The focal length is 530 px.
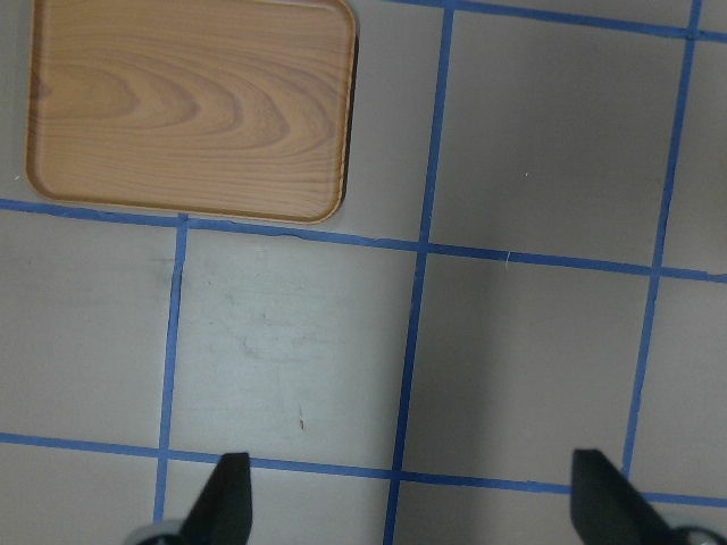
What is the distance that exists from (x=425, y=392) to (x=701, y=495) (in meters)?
0.318

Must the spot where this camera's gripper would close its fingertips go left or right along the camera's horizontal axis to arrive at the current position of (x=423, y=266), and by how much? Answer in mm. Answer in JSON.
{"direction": "right", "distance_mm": 43}

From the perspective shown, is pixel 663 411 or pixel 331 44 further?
pixel 663 411

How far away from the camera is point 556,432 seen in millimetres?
547

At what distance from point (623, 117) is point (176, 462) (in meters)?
0.572

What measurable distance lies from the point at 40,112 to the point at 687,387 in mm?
709

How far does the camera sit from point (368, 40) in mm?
512

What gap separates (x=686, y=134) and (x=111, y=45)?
22.59 inches

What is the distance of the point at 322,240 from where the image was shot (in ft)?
1.725

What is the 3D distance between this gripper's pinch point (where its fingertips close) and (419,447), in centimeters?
40.5

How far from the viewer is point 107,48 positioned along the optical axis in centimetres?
50.5

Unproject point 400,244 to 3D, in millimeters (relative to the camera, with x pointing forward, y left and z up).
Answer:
(528, -32, 27)

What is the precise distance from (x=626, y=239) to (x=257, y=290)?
0.377 metres

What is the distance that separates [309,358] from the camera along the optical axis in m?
0.534

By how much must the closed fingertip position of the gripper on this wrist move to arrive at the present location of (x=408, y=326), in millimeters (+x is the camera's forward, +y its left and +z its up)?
(374, -29, 3)

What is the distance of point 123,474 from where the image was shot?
0.538 m

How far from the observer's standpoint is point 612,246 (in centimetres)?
53.4

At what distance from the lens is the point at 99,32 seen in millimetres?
504

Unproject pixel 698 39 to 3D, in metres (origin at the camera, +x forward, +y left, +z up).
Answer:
(0.520, -0.328, 0.232)

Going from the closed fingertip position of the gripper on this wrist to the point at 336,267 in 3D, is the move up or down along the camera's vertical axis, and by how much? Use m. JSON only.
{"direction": "up", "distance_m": 0.063}

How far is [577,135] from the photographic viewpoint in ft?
1.721

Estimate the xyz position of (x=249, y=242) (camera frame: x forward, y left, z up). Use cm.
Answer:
(52.4, 11.9, 2.9)

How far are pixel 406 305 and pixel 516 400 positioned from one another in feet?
0.496
